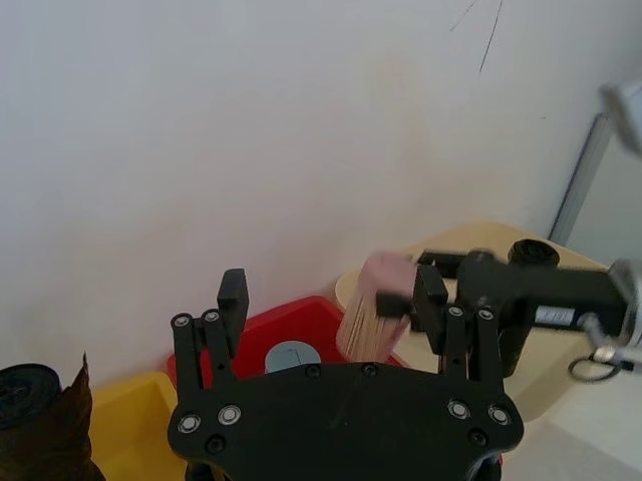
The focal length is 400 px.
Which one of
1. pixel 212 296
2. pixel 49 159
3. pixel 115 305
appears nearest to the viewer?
pixel 49 159

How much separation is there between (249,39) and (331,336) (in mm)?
311

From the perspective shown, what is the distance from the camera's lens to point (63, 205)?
263 mm

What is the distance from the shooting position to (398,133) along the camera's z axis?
1.452ft

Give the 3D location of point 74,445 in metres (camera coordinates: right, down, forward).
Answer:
(-0.138, 0.115, 0.220)

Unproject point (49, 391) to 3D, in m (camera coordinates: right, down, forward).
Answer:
(-0.150, 0.083, 0.216)

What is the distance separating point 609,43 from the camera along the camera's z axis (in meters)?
0.671

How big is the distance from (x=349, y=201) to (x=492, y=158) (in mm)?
286

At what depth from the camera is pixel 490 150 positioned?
0.584 metres

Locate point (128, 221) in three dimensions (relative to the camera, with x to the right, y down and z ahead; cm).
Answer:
(-14.4, -1.5, 29.7)

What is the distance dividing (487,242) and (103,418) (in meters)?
0.582

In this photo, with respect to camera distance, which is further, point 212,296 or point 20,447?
point 212,296

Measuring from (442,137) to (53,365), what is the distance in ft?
1.541

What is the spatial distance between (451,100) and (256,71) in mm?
270

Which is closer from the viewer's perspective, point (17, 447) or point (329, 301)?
point (17, 447)

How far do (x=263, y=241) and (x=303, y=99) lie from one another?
13.8 centimetres

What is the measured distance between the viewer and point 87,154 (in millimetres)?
260

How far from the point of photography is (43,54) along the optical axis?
0.224 m

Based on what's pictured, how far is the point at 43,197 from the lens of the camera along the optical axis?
0.254m

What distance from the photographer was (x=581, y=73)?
656 millimetres

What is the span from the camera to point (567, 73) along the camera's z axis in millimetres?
624

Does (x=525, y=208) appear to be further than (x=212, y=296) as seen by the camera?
Yes

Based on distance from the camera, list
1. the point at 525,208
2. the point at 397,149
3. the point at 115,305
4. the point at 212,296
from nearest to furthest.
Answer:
the point at 115,305 < the point at 212,296 < the point at 397,149 < the point at 525,208
